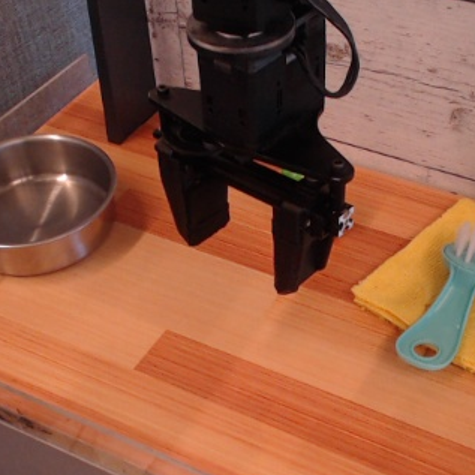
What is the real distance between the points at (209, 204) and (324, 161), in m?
0.084
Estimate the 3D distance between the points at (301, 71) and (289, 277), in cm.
8.3
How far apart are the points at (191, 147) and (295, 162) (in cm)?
6.3
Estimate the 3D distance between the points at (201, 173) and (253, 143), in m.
0.054
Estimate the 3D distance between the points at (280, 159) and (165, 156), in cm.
6.3
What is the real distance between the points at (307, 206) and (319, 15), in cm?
7.3
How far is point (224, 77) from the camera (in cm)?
33.9
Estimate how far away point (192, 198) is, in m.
0.400
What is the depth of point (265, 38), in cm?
32.2
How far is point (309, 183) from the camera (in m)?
0.353
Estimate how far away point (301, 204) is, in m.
0.349
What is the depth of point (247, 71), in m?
0.330
